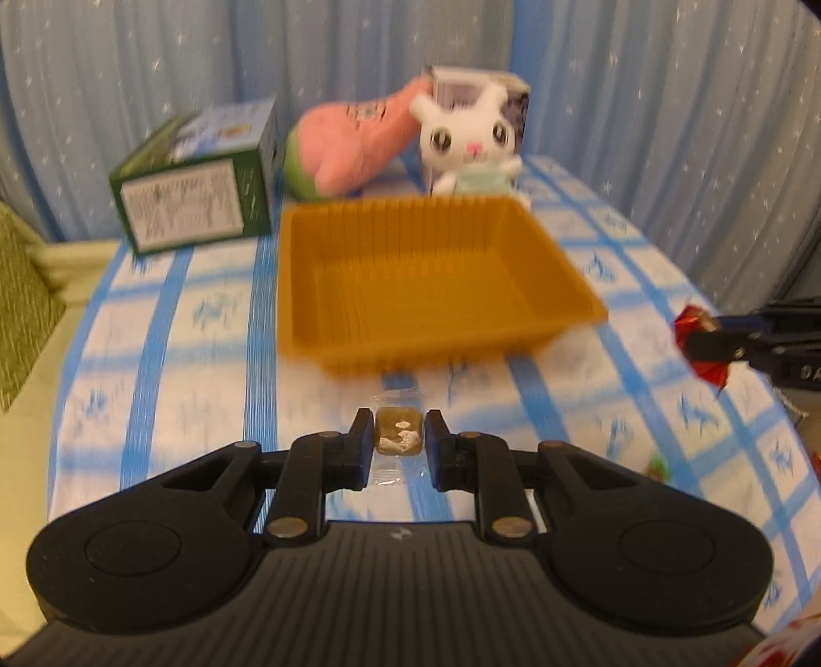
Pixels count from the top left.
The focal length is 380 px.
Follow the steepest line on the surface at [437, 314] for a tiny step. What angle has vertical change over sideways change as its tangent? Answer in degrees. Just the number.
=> 2
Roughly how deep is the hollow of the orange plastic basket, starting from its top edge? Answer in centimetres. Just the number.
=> 6.7
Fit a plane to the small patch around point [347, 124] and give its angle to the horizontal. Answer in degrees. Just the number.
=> 27
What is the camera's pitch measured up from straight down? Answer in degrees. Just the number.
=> 41
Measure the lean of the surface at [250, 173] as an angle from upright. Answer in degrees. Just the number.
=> 4
